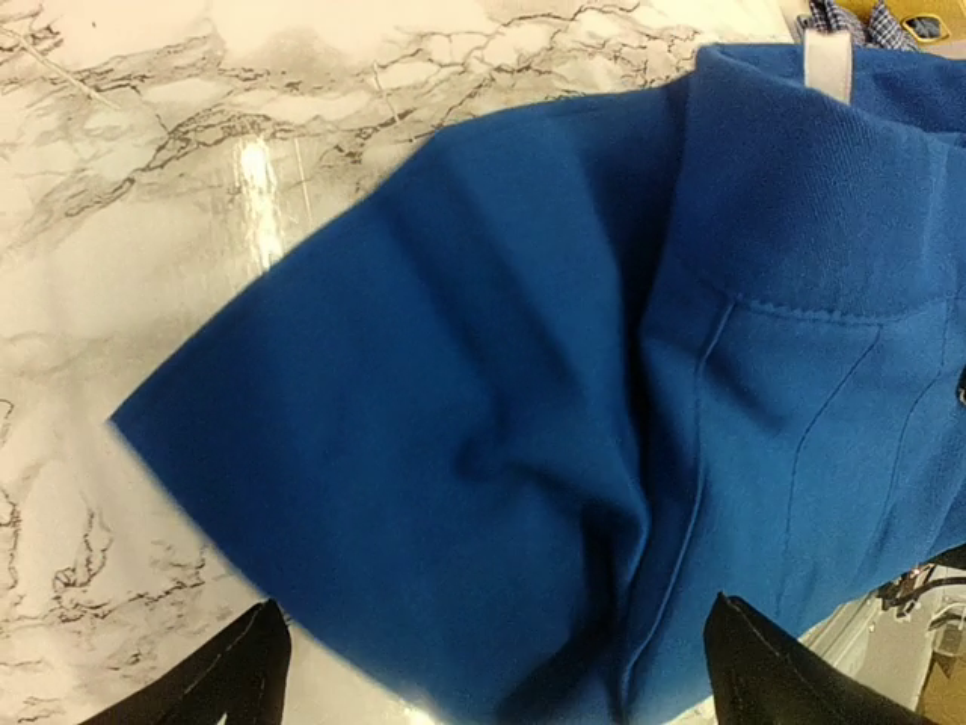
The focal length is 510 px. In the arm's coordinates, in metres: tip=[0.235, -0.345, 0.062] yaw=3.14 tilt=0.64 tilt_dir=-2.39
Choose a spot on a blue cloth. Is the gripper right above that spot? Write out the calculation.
Blue cloth: at (622, 363)
Spot straight below the gripper: (412, 558)
Error right in the image ≈ 0.068 m
Error up in the image ≈ 0.054 m
Image right, in the arm's axes = (cos(yaw), sin(yaw)) = (cos(3.14), sin(3.14)) = (-1.000, 0.002)
Image up, in the arm's axes = (-sin(yaw), cos(yaw)) = (-0.002, -1.000)
Move = error right × image right + error up × image up = 0.068 × (-1.000, 0.002) + 0.054 × (-0.002, -1.000) = (-0.068, -0.054) m
Goal = tip + move = (0.235, -0.345) + (-0.068, -0.054) = (0.167, -0.399) m
Distance to move = √((-0.068)² + (-0.054)²) = 0.087 m
Lined up (within 0.02 m)? 0.087 ≥ 0.02, so no
